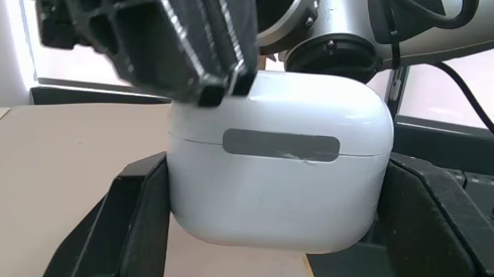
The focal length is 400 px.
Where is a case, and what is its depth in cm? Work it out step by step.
Position in the image: (279, 169)
Edge pixels: (168, 153), (385, 169)
Apparent span = sqrt((385 - 168)**2 + (169 - 153)**2) = 218 px
True span ~ 4.8 cm
Depth = focal length * true span / apparent span = 400 * 4.8 / 218 = 8.8 cm
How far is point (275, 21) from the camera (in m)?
0.239
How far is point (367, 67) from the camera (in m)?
0.270
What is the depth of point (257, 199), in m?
0.088
